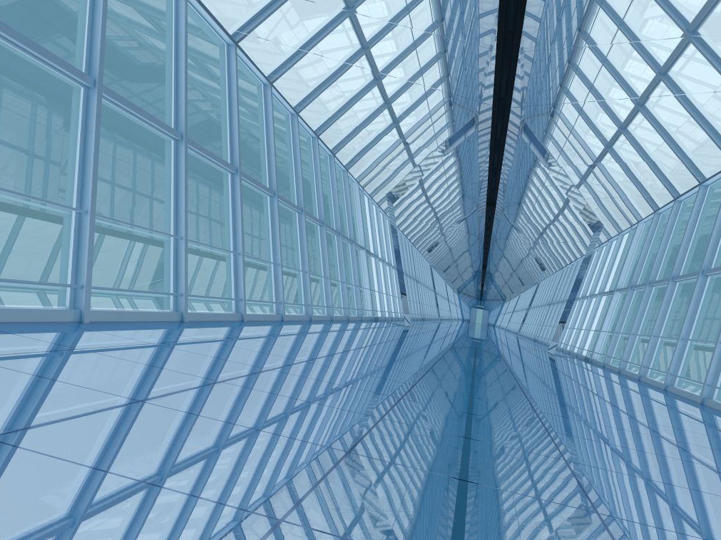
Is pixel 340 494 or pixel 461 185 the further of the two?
pixel 461 185

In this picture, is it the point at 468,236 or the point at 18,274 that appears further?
the point at 18,274

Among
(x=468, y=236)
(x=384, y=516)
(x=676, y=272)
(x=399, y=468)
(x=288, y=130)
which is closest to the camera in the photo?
(x=384, y=516)

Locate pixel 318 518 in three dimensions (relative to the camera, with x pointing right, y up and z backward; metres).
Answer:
(-0.12, -0.69, -2.07)

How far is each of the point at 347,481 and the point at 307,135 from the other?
1300 inches

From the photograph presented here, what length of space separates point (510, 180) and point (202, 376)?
10.6 m

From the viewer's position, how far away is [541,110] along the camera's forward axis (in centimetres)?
862

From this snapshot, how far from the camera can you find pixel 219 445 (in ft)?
8.67

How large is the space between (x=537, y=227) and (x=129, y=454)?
19.9m

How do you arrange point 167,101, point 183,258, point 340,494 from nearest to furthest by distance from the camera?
point 340,494
point 183,258
point 167,101

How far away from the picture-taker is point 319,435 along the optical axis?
314 cm

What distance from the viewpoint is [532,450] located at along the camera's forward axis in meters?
3.80

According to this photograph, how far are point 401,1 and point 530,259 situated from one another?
28.1m

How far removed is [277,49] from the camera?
956 centimetres

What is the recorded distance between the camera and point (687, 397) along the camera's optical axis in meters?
11.1

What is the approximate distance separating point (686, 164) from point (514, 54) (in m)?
7.18

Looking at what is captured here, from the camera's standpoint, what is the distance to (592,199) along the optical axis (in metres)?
16.0

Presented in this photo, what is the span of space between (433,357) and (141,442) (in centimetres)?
720

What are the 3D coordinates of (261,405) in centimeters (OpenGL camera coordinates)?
(-53, -68, -360)

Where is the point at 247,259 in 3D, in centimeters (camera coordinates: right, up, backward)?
(-528, 52, -2948)

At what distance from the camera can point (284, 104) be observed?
13309 millimetres

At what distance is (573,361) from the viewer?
17.9 metres

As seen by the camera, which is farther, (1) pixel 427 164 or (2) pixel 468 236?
(2) pixel 468 236
